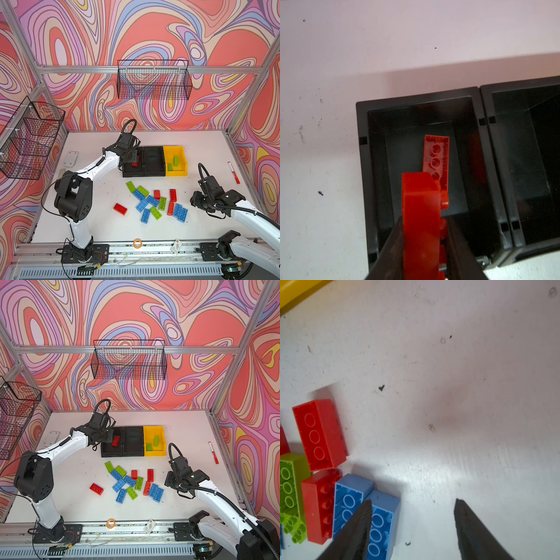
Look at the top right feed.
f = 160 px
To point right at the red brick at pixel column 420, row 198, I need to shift 0.1 inches left and 1.2 inches up.
